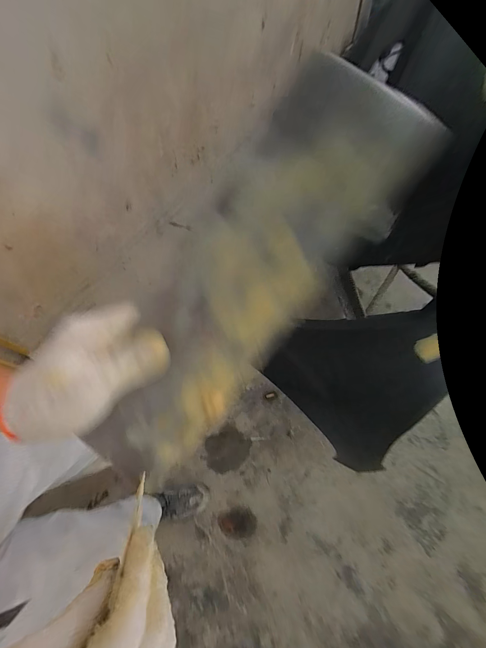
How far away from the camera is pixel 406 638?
0.841 metres

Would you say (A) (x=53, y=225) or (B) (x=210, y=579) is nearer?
(B) (x=210, y=579)

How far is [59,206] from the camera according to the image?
3.762 ft

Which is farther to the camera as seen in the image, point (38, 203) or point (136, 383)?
point (38, 203)

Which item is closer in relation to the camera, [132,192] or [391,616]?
[391,616]

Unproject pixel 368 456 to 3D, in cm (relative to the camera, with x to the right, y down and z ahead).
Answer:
(28.6, 30.1, 60.7)

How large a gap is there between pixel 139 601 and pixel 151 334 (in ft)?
0.537

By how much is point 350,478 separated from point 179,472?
2.206 ft

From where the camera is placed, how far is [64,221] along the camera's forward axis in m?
1.189

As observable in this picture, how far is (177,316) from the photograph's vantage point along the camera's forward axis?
211 millimetres

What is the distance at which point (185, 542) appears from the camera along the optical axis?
0.977m

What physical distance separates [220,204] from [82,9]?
1208 millimetres

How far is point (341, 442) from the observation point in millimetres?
600

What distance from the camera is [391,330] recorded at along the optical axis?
374 mm

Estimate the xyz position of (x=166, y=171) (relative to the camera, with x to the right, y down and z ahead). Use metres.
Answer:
(-0.441, -0.876, 1.531)

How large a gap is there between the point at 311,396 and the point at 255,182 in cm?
40.7

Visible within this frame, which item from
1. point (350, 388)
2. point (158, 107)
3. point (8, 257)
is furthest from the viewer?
point (158, 107)

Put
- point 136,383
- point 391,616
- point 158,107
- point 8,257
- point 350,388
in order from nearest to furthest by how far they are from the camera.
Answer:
point 136,383, point 350,388, point 391,616, point 8,257, point 158,107

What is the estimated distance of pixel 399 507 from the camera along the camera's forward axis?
3.285ft

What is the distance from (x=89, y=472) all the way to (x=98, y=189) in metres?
1.161

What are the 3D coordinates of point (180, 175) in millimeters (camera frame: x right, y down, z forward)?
(-383, -907, 1623)

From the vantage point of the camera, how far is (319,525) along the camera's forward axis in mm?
980

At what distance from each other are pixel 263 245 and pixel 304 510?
44.24 inches
